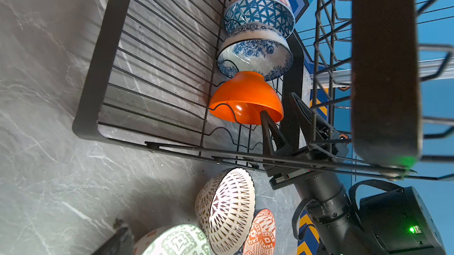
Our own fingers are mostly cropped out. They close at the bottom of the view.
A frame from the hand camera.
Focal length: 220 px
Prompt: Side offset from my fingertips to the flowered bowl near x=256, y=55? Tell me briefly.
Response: Close to 3.4 cm right.

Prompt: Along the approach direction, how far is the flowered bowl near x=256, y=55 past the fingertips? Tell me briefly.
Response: Approx. 32.2 cm.

